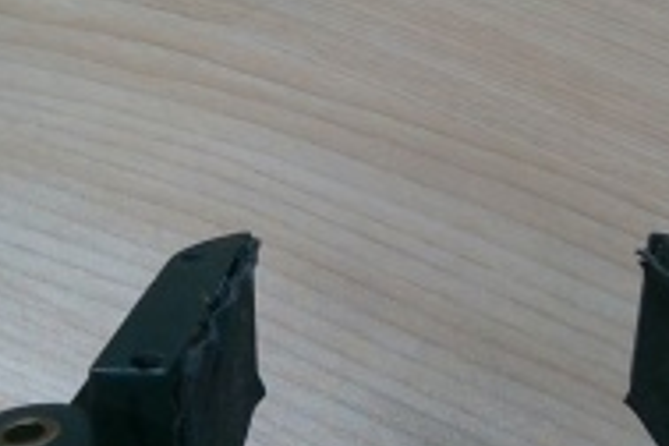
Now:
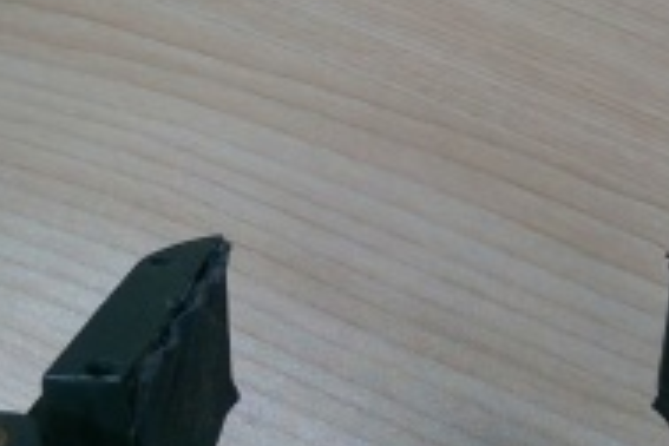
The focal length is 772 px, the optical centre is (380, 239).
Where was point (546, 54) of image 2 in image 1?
[601, 88]
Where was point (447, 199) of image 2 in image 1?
[513, 225]
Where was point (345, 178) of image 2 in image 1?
[415, 203]
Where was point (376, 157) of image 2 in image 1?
[444, 184]
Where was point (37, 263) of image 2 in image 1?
[128, 279]
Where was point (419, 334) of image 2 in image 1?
[492, 352]
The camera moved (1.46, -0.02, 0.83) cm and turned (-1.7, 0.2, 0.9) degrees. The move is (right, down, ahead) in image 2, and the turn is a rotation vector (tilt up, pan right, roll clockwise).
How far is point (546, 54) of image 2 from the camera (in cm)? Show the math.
In image 1: (601, 88)
Lens distortion: small
Corrected for the turn = (601, 88) rotated by (1.7, -0.2, -0.9) degrees = (597, 61)
Shift in x = 597 − 546 = 51 px
Pixels from centre = 597 − 380 = 217 px
Depth = (focal length × move right − pixels from centre × move ahead) ÷ shift = (772 × 1.46 − 217 × 0.83) ÷ 51 = (1127.12 − 180.11) ÷ 51 = 947.01 ÷ 51 = 18.6 cm
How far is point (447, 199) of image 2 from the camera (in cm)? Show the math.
In image 1: (513, 225)
Lens distortion: small
Corrected for the turn = (513, 225) rotated by (1.7, -0.2, -0.9) degrees = (510, 200)
Shift in x = 510 − 447 = 63 px
Pixels from centre = 510 − 380 = 130 px
Depth = (focal length × move right − pixels from centre × move ahead) ÷ shift = (772 × 1.46 − 130 × 0.83) ÷ 63 = (1127.12 − 107.9) ÷ 63 = 1019.22 ÷ 63 = 16.2 cm
